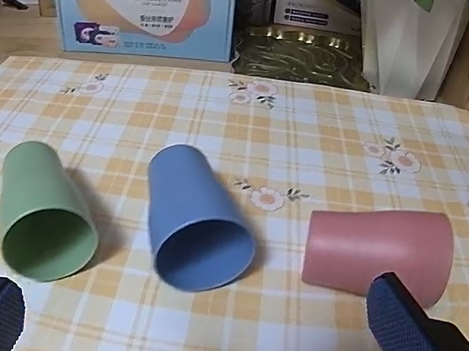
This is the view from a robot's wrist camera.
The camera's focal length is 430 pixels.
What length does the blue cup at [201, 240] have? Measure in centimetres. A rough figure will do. The longest visible dimension of the blue cup at [201, 240] is 11 centimetres.
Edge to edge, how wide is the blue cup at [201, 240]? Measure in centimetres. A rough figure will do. Measured across, the blue cup at [201, 240] comes to 6 centimetres.
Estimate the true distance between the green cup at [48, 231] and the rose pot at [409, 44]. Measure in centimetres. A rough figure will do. Going straight from the green cup at [48, 231] to the rose pot at [409, 44] covers 48 centimetres.
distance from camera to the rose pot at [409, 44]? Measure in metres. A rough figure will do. The rose pot at [409, 44] appears at a camera distance of 0.49 metres.
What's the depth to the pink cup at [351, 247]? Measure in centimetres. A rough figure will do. The distance between the lens and the pink cup at [351, 247] is 27 centimetres.
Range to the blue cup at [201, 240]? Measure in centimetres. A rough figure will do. The camera is separated from the blue cup at [201, 240] by 33 centimetres.
